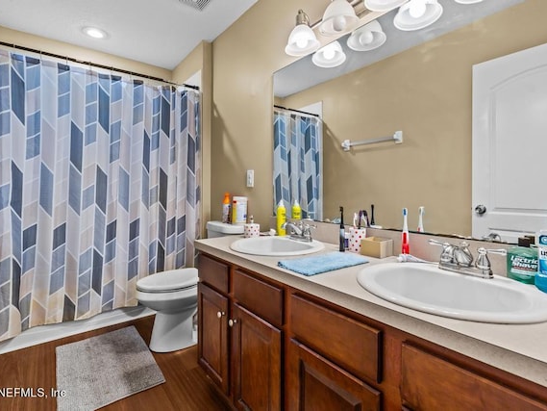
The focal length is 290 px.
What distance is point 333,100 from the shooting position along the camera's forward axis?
1589mm

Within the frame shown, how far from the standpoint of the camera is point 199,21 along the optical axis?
2.24 metres

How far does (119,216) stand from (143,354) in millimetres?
1030

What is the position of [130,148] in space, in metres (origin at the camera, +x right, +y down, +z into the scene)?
(-1.15, -0.46, 2.28)

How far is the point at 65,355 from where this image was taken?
6.04 feet

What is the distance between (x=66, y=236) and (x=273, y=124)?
1.69 meters

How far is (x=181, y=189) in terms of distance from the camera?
8.14 ft

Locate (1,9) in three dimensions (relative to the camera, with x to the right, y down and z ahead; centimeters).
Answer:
(-197, -142, 202)

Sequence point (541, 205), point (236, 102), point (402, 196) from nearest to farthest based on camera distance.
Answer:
point (541, 205)
point (402, 196)
point (236, 102)

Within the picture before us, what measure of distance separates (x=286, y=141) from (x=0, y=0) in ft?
7.28

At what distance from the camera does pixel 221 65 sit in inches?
95.8

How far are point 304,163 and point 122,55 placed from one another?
2.25 metres

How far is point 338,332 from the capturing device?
838 millimetres

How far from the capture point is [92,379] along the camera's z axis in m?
1.62

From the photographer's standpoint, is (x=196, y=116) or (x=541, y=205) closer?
(x=541, y=205)

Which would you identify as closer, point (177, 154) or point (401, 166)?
point (401, 166)

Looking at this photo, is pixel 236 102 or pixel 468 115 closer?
pixel 468 115

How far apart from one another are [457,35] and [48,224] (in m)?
2.55

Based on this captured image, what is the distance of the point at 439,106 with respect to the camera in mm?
1160

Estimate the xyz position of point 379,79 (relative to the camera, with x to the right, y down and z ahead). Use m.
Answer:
(0.49, -0.59, 1.37)

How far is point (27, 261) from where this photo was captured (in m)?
1.90

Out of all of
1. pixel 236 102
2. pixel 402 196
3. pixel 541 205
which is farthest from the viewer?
pixel 236 102

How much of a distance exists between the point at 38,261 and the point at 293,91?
208 cm
